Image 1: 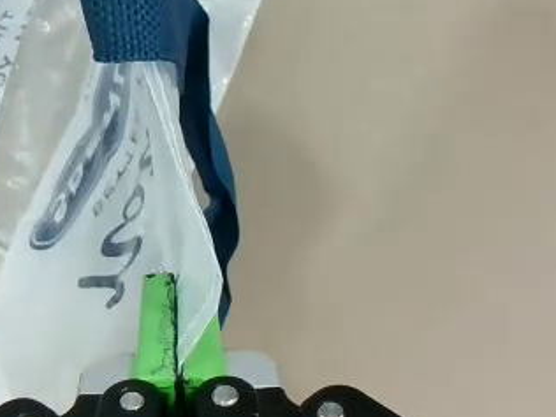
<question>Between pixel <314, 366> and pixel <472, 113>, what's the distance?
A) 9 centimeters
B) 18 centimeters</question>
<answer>B) 18 centimeters</answer>
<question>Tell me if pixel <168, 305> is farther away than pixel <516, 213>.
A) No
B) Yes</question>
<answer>A) No</answer>
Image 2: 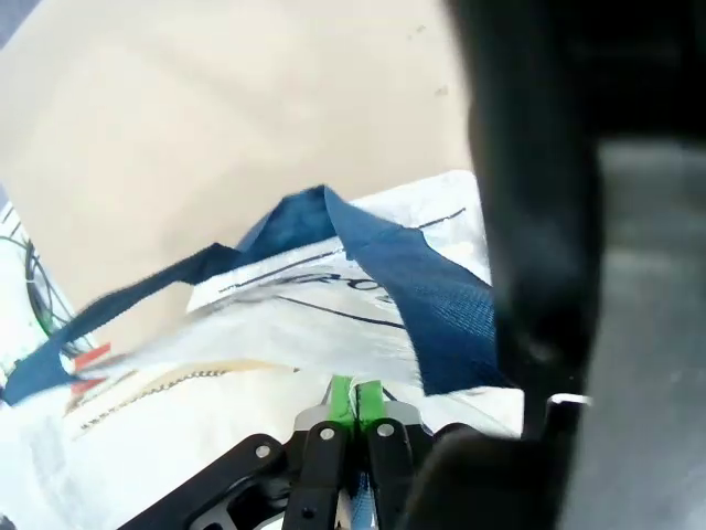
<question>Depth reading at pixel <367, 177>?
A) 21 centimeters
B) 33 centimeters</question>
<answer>B) 33 centimeters</answer>
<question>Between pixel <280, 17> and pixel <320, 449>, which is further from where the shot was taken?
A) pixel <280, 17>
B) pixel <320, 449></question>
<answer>A) pixel <280, 17></answer>
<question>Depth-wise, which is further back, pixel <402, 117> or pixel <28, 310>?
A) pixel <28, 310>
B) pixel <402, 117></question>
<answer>A) pixel <28, 310></answer>
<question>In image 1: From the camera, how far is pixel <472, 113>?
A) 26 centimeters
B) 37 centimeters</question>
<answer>B) 37 centimeters</answer>
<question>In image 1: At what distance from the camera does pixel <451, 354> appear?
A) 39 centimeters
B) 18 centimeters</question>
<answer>A) 39 centimeters</answer>
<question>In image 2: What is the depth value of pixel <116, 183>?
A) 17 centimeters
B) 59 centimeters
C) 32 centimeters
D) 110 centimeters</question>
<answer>C) 32 centimeters</answer>
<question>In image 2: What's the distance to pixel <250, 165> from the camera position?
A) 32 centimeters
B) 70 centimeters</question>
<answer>A) 32 centimeters</answer>
